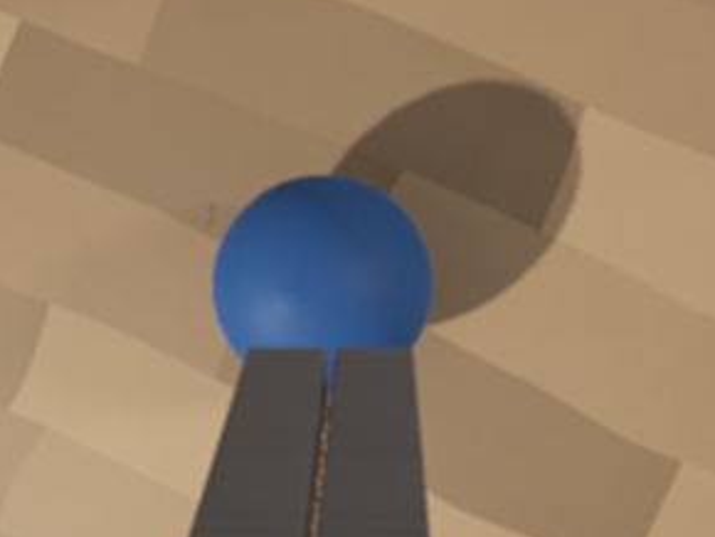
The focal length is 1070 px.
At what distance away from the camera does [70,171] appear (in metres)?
0.227

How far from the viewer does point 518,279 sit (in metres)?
0.206

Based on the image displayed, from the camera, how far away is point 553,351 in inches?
8.11

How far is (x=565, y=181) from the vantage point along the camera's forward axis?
20.2 centimetres
